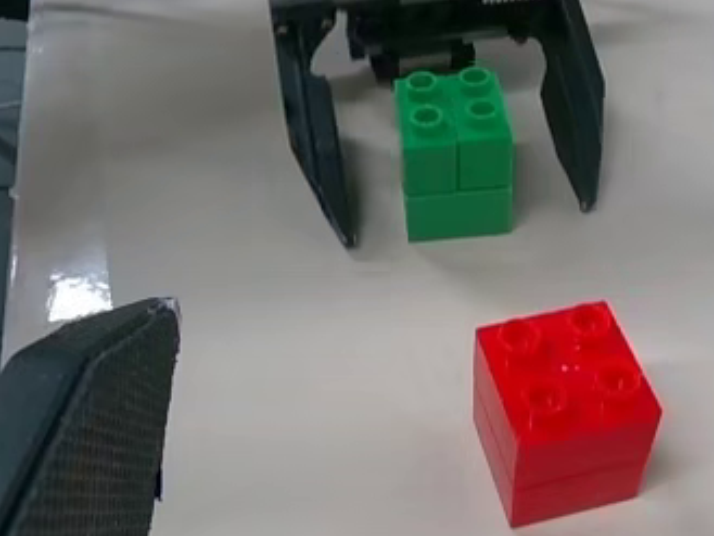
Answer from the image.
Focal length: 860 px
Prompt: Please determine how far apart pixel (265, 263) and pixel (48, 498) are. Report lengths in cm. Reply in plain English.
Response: Just about 19.3 cm.

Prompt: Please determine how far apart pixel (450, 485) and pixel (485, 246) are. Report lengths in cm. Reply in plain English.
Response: Just about 7.9 cm.

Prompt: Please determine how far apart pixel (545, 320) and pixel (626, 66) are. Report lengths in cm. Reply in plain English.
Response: Just about 15.5 cm.

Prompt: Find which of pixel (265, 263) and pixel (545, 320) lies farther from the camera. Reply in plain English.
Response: Farther: pixel (265, 263)

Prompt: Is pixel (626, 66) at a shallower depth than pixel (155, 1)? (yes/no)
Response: Yes

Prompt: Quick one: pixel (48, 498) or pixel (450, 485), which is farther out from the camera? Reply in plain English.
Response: My answer is pixel (450, 485).

